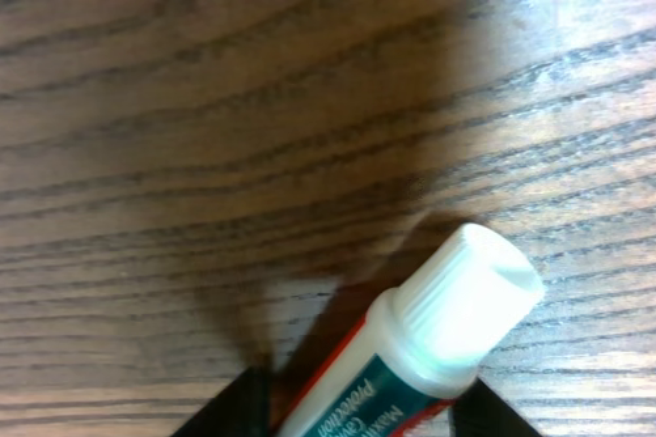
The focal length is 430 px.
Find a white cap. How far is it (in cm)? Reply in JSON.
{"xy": [473, 289], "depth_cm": 7.0}
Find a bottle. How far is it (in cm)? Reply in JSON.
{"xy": [401, 368], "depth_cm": 7.1}
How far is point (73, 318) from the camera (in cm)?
10.0
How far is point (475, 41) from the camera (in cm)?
6.5
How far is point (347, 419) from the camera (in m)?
0.075
